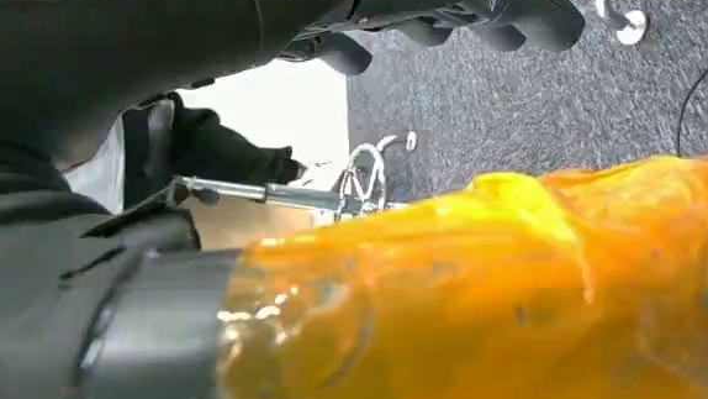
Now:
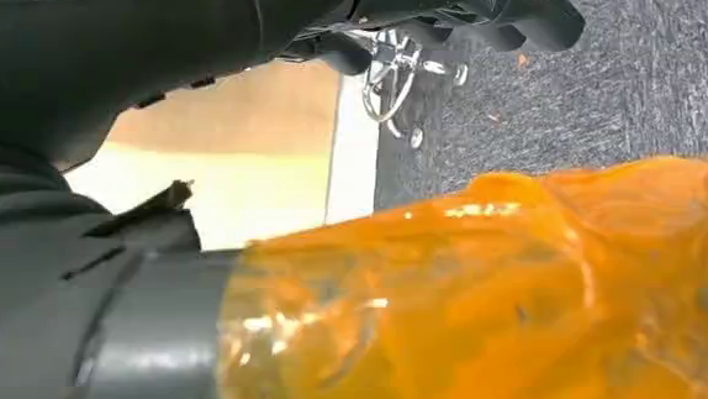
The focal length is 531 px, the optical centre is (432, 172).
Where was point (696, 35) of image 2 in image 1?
[627, 128]
